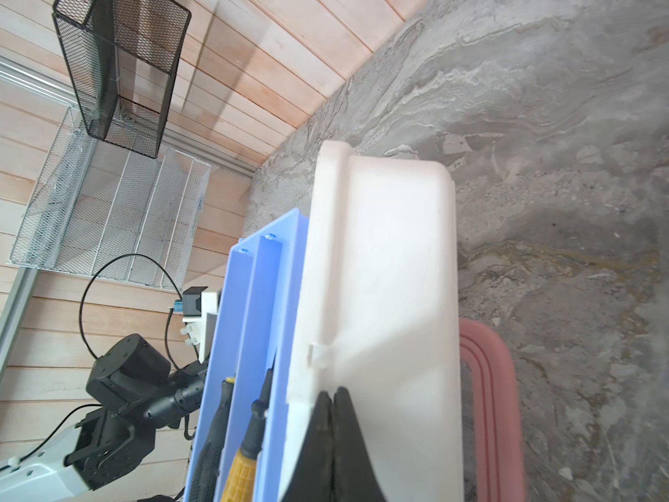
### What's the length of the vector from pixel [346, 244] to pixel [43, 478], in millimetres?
I get 450 millimetres.

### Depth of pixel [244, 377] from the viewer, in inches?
Roughly 9.7 inches from the viewpoint.

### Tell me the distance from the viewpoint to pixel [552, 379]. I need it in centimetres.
Roughly 18.0 centimetres from the viewpoint.

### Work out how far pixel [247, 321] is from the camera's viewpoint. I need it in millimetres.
Roughly 251 millimetres from the viewpoint.

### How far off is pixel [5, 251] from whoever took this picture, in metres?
Somewhere near 0.596 metres.

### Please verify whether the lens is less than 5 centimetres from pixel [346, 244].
no

